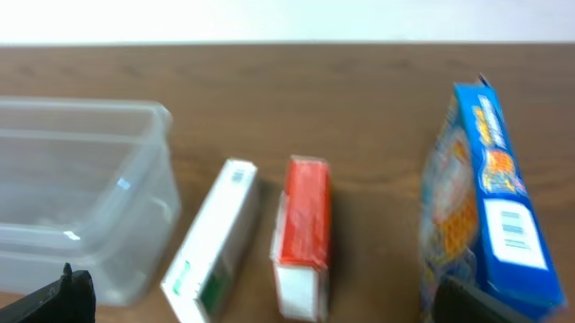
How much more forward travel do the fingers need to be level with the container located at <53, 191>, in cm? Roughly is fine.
Approximately 24 cm.

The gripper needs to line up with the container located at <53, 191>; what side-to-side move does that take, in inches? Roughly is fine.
Left: 9 in.

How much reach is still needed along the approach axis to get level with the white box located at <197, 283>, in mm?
Approximately 88 mm.

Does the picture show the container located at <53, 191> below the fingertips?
Nope.

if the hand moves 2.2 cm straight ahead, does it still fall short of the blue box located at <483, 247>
Yep.

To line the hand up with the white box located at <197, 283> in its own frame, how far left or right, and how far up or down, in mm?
Left: 40 mm and down: 72 mm.

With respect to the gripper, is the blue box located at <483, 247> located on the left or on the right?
Right.

